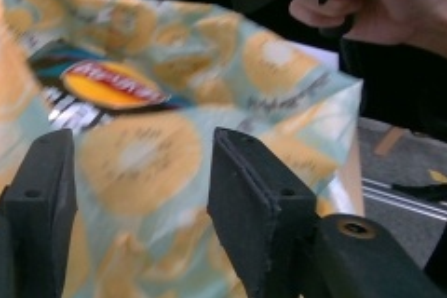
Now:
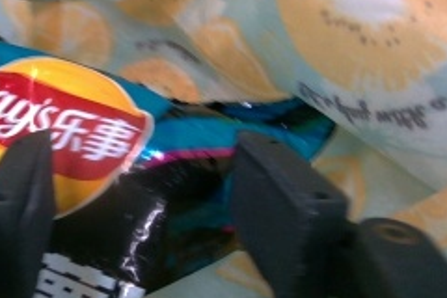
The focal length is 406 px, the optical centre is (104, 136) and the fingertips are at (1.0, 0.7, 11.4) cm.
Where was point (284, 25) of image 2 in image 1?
[244, 69]
